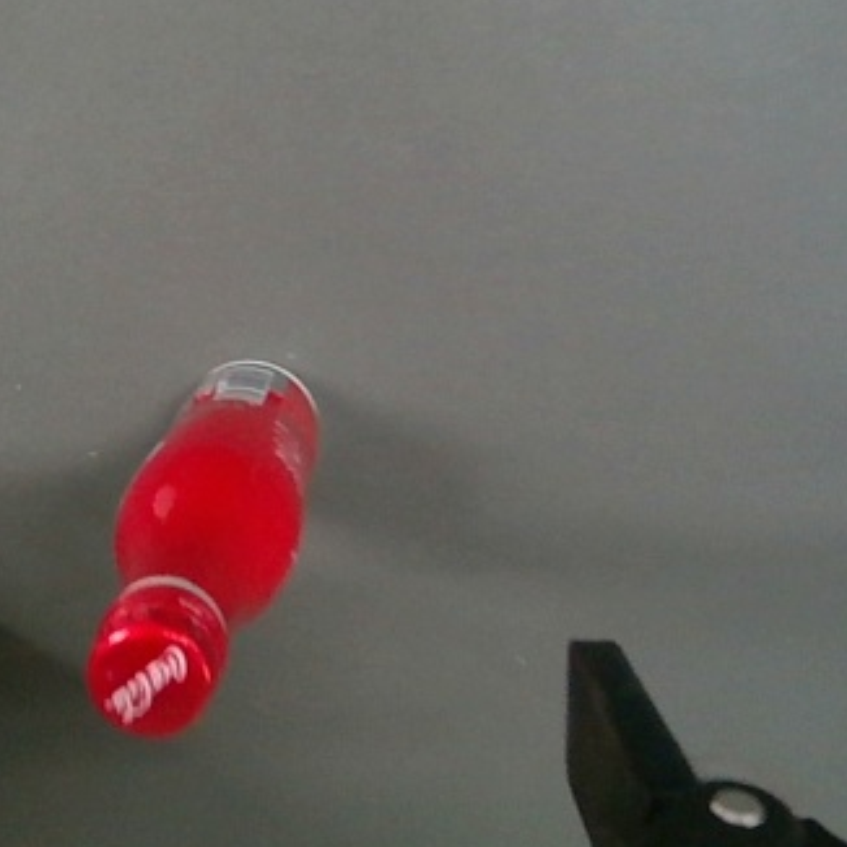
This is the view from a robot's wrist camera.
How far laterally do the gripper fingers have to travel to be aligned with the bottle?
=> Left 2.0 cm
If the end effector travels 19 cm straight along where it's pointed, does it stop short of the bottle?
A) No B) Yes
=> A
